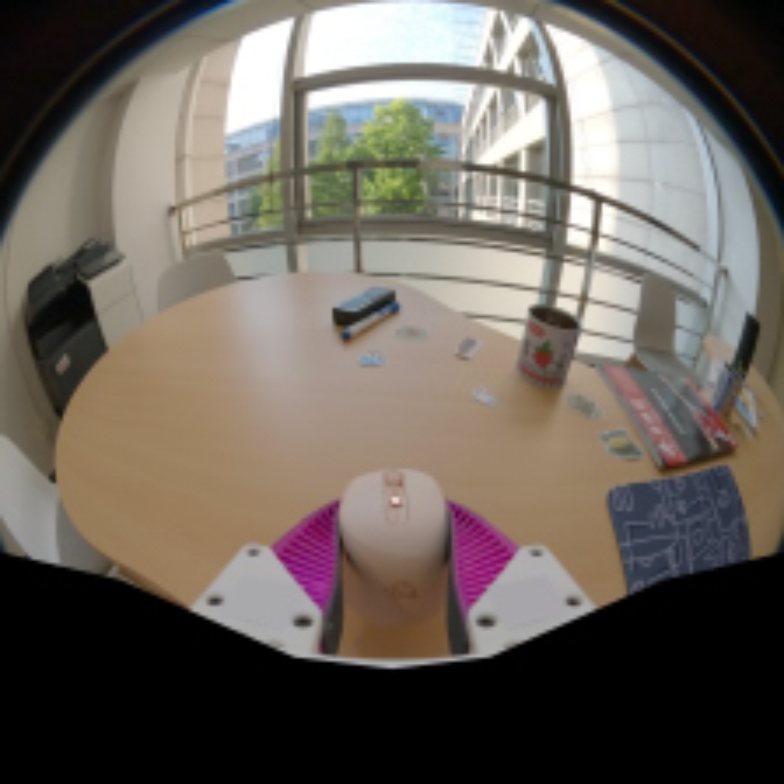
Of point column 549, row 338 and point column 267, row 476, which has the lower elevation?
point column 267, row 476

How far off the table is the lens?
21 cm

